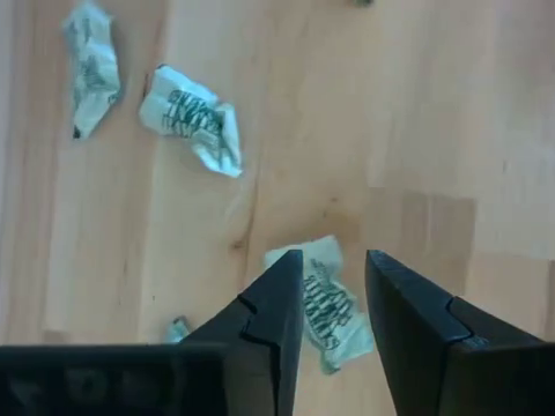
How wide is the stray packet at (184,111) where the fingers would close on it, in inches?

Close to 0.9 in.

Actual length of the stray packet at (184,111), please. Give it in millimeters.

Approximately 44 mm.

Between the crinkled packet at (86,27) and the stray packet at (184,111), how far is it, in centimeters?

approx 5.5 cm

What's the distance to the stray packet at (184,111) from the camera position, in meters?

Approximately 0.144 m.

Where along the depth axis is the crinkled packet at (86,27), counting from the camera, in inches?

Depth: 5.9 in.

